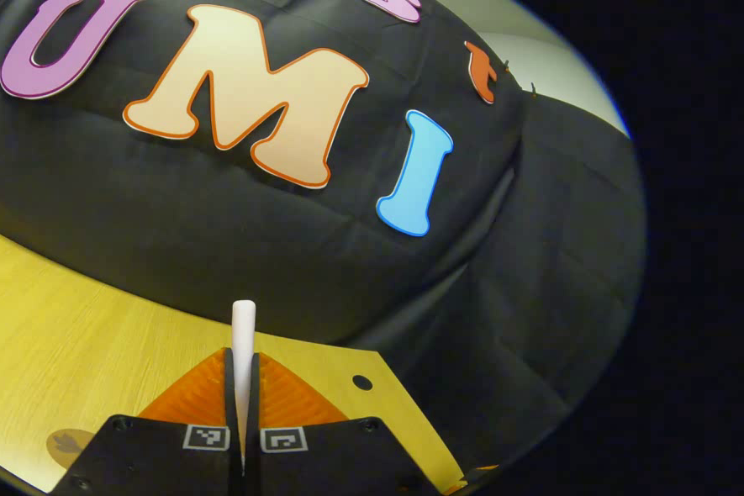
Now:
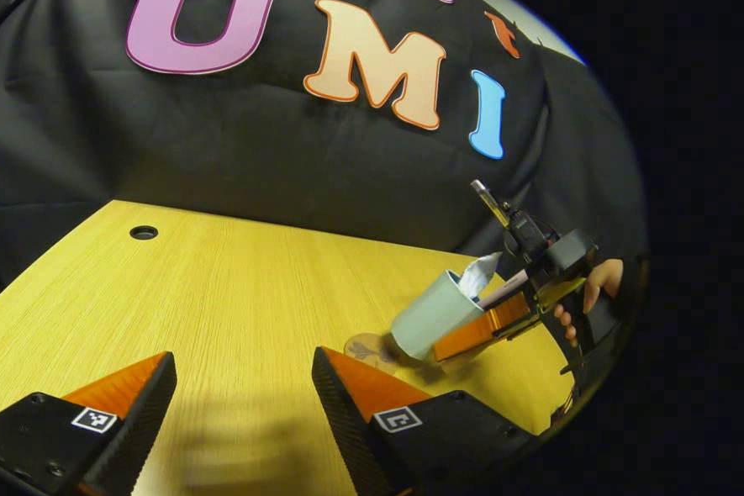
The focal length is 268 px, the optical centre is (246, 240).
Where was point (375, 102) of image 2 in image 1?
[222, 143]
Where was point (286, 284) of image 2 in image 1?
[35, 352]
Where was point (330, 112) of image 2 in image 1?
[158, 153]
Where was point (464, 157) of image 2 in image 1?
[362, 231]
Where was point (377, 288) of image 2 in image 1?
[156, 389]
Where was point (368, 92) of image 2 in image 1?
[214, 128]
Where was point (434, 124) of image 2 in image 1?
[319, 181]
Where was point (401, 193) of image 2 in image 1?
[252, 269]
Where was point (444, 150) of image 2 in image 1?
[330, 219]
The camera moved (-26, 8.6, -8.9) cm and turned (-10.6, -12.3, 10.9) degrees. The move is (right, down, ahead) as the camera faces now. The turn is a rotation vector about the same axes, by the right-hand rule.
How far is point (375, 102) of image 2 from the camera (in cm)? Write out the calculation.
In image 1: (222, 143)
Lens distortion: too large to triangulate
Estimated depth ≈ 44.3 cm
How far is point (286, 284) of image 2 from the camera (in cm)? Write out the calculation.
In image 1: (35, 352)
Lens distortion: too large to triangulate
Estimated depth ≈ 42.8 cm
